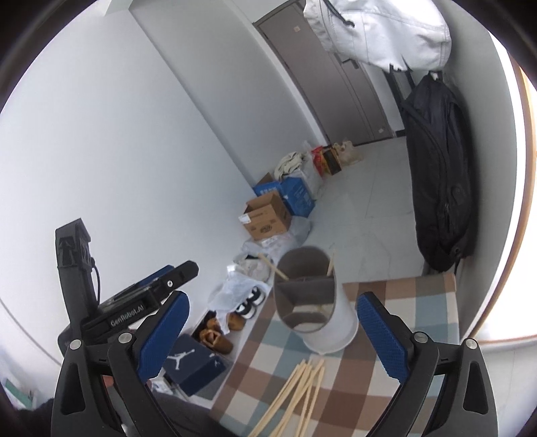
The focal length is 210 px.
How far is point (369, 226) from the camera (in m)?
1.126
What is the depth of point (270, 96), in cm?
175.9
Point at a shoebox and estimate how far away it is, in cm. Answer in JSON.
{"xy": [293, 192], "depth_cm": 144.1}
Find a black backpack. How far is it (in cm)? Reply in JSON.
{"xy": [439, 142], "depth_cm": 24.2}
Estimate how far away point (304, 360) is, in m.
0.335
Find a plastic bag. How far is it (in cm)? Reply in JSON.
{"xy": [237, 285], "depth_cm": 109.5}
